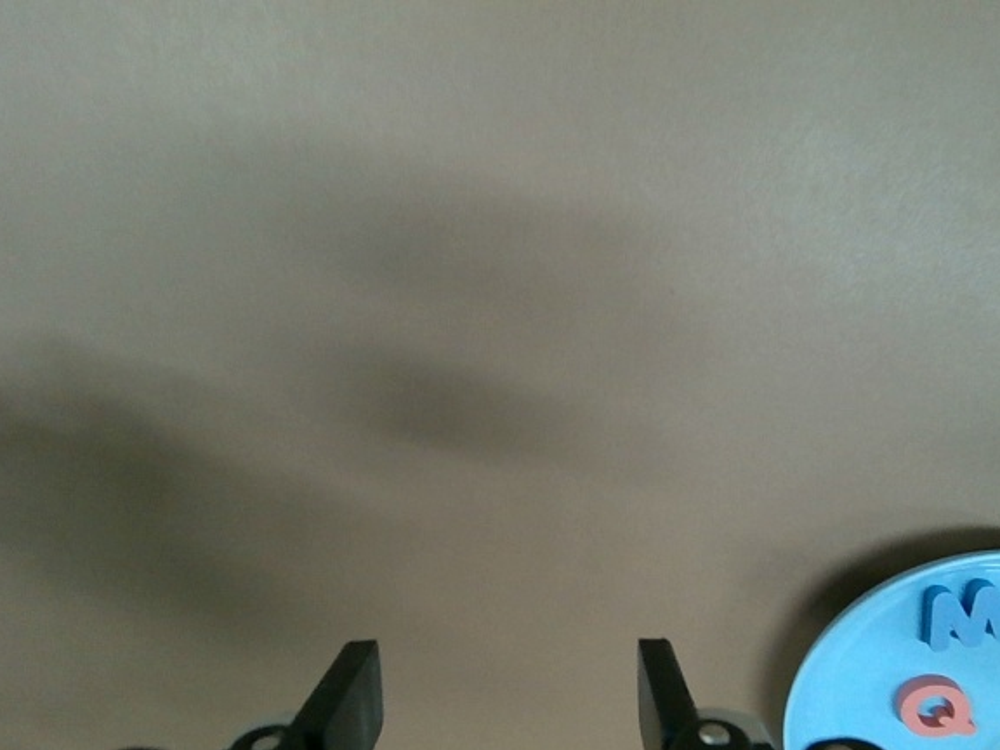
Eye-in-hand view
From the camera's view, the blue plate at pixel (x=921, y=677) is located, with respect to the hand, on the right.
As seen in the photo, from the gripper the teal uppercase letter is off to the right.
